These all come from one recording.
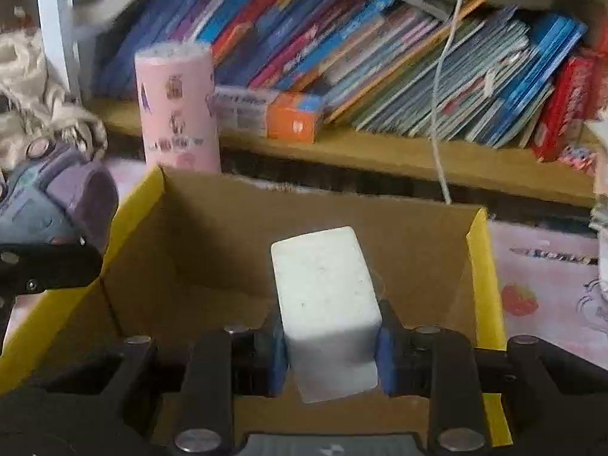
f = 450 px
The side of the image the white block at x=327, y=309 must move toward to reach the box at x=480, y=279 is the right.
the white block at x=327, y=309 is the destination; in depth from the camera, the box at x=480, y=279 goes closer
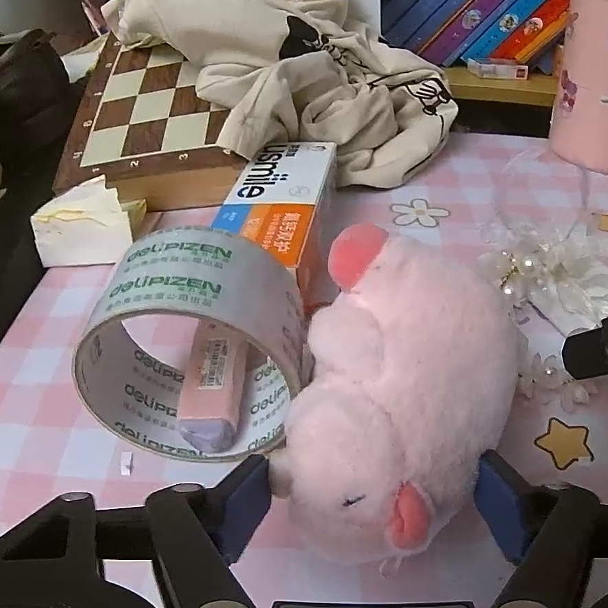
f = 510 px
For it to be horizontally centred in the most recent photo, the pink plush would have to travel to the left.
